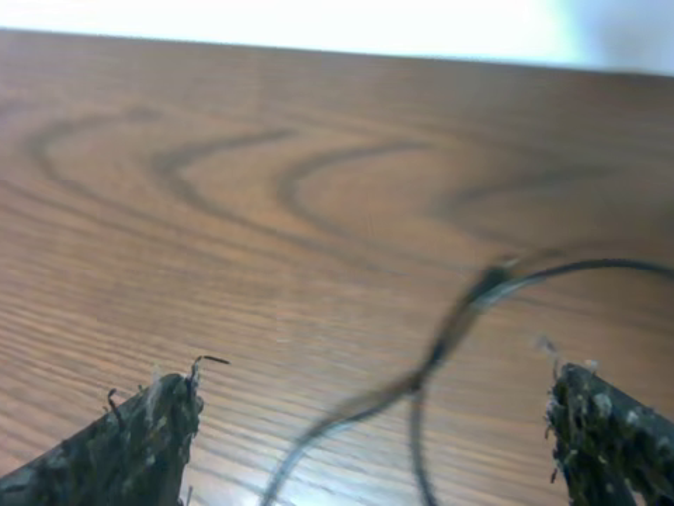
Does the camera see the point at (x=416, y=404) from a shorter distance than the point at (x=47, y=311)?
Yes
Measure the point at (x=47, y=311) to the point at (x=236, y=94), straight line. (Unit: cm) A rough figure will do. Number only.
20
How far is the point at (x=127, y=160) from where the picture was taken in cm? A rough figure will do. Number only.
34
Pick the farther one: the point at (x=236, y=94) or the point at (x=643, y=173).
point at (x=236, y=94)
